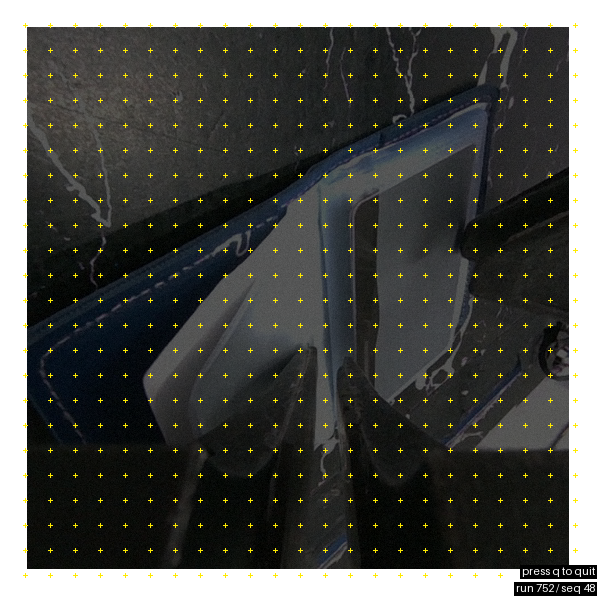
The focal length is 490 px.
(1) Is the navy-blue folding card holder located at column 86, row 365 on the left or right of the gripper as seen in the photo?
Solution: Left.
